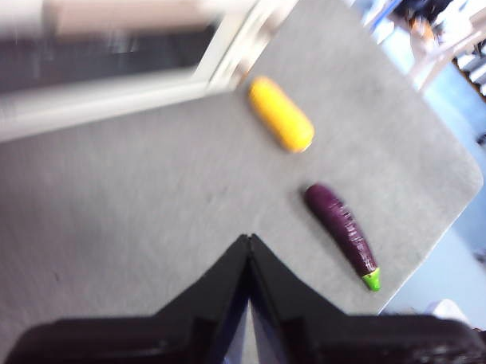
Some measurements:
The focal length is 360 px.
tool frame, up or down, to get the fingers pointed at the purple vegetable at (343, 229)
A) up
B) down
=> B)
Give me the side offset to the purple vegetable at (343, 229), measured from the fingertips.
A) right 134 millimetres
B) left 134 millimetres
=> A)
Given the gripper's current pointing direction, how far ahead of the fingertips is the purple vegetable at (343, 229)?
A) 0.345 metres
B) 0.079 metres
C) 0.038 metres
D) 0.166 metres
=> A)
